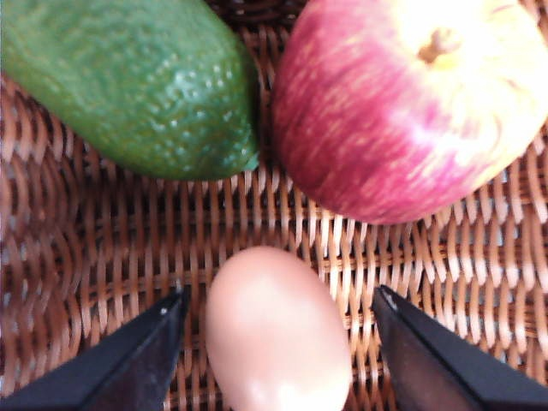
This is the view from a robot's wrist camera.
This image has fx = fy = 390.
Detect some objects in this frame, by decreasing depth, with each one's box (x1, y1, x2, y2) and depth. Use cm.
1. brown wicker basket: [0, 0, 548, 410]; 13.4 cm
2. brown egg: [206, 247, 352, 411]; 10.7 cm
3. green avocado: [2, 0, 258, 180]; 9.3 cm
4. red apple: [272, 0, 548, 223]; 8.2 cm

